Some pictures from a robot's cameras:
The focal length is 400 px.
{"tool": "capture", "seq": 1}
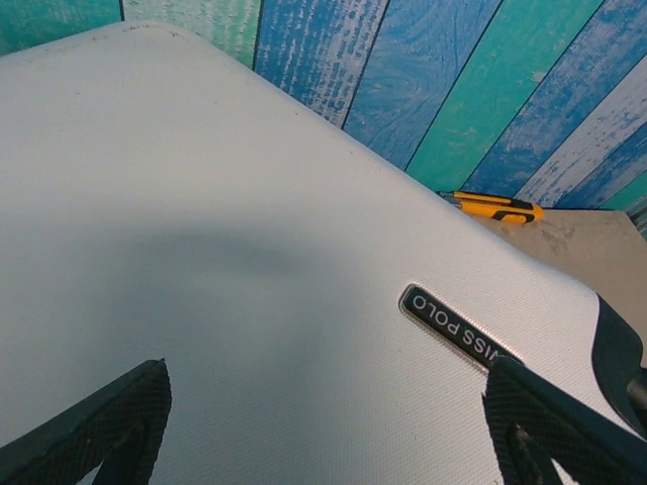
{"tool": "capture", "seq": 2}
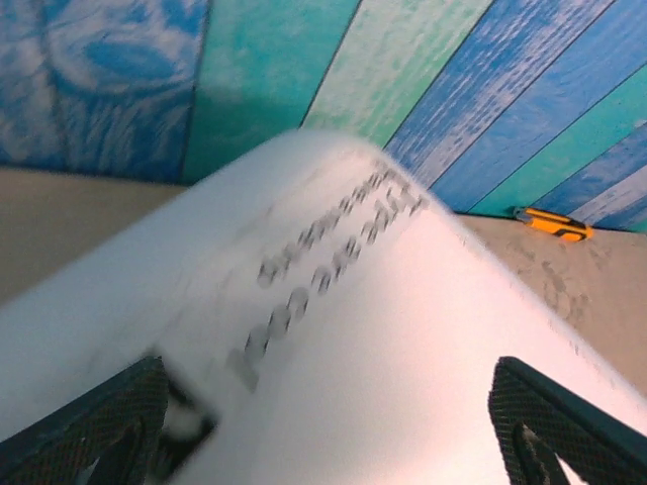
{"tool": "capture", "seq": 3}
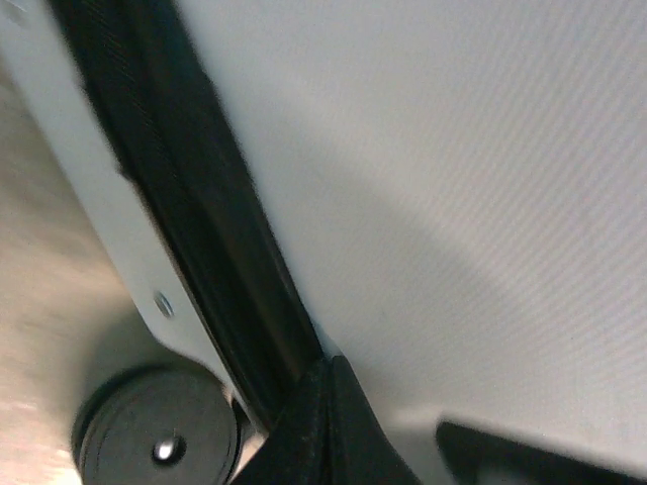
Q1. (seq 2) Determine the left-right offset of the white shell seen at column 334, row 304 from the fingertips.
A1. Right by 0.2 cm.

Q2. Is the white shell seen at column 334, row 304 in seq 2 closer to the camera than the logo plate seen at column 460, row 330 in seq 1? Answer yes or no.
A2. Yes.

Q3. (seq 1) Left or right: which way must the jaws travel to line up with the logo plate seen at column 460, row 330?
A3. Right.

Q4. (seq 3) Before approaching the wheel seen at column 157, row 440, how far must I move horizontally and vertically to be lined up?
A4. Left by 7.4 cm, down by 8.1 cm.

